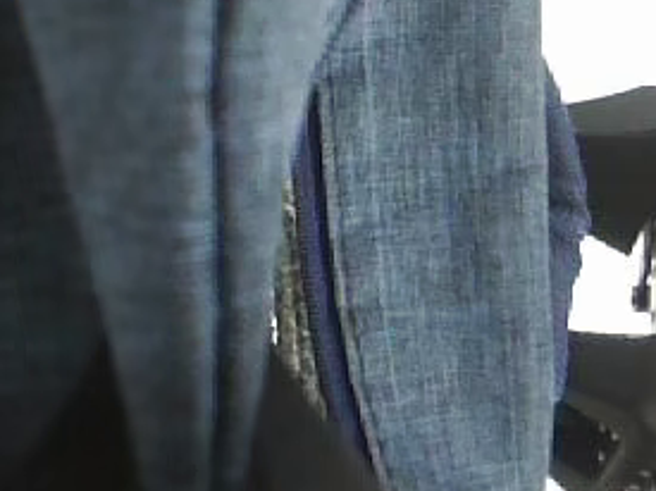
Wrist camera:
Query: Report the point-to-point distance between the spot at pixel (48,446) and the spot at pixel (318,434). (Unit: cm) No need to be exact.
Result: 2 cm
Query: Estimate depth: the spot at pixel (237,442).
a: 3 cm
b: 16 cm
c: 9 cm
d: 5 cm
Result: c
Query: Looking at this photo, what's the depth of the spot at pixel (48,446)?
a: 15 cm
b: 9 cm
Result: b
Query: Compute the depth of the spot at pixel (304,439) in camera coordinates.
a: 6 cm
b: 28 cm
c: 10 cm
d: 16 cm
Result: c
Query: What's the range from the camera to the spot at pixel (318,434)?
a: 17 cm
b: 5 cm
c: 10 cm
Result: c
